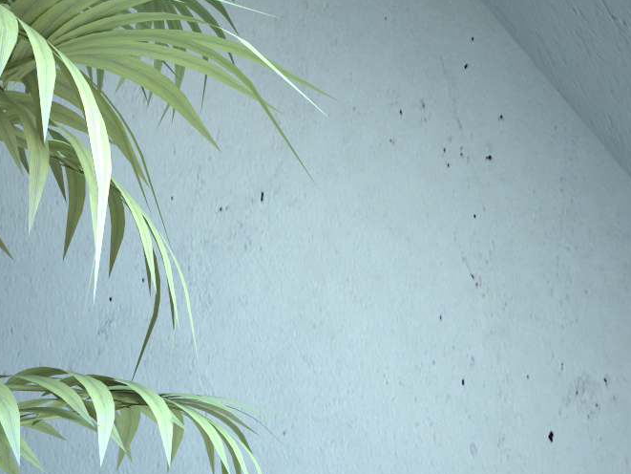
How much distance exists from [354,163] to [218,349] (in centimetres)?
39

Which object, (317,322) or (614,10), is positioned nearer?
(614,10)

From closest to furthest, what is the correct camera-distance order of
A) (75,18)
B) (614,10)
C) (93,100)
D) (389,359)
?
(93,100) → (75,18) → (614,10) → (389,359)

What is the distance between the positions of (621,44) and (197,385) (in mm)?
847

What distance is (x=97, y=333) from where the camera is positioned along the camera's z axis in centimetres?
143

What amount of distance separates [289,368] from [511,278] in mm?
405

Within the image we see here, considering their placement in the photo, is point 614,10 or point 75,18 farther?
point 614,10

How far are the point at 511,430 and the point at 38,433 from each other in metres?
0.78

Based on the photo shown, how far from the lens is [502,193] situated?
56.7 inches

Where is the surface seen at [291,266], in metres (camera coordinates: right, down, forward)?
(-0.04, 0.05, 1.43)

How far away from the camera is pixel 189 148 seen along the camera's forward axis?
1.46 meters

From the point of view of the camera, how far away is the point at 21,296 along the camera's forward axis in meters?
1.44

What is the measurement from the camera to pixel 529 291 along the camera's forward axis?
1.42m

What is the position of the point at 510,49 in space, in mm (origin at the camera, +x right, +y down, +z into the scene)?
(339, -326, 1467)

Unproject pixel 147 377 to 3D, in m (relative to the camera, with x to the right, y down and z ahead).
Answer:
(-0.28, 0.23, 1.42)

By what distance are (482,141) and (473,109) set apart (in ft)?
0.19

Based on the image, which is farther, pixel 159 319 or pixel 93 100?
pixel 159 319

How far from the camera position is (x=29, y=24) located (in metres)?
0.39

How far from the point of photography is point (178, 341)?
1425 mm

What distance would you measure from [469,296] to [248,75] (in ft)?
1.75

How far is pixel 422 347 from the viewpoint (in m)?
1.41

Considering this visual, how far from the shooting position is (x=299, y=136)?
146cm

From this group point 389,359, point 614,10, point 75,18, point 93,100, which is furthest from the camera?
point 389,359
